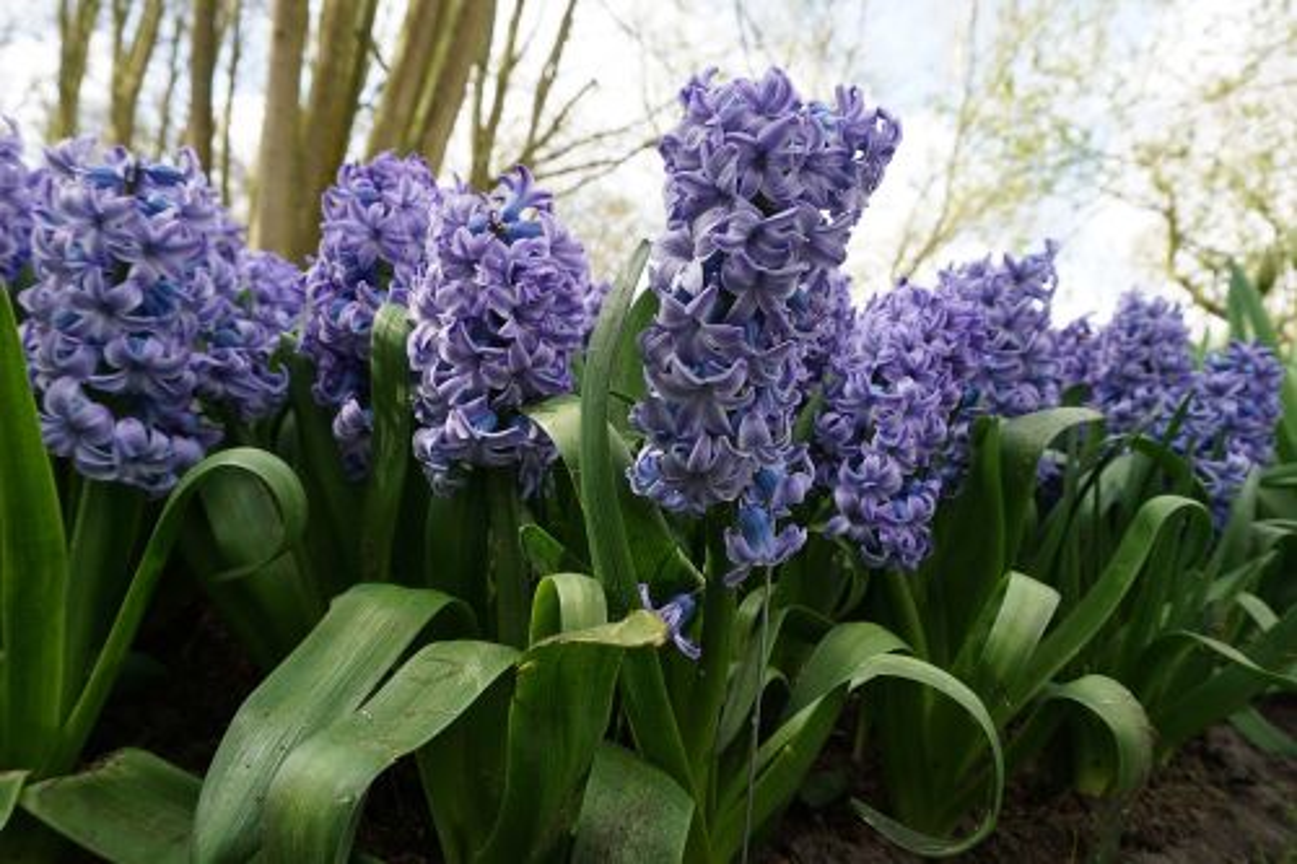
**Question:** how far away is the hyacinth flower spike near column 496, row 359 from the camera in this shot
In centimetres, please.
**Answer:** The camera is 53.7 centimetres from the hyacinth flower spike near column 496, row 359.

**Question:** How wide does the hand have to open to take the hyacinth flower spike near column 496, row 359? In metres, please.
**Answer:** 0.052 metres, roughly.

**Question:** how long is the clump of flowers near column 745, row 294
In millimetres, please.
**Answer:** 142 millimetres, roughly.

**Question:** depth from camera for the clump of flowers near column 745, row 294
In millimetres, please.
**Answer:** I'd say 479 millimetres.

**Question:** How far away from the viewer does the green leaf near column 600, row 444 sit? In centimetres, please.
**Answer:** 50.8 centimetres.

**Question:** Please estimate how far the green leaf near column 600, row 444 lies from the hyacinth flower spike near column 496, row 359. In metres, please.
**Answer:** ~0.051 metres

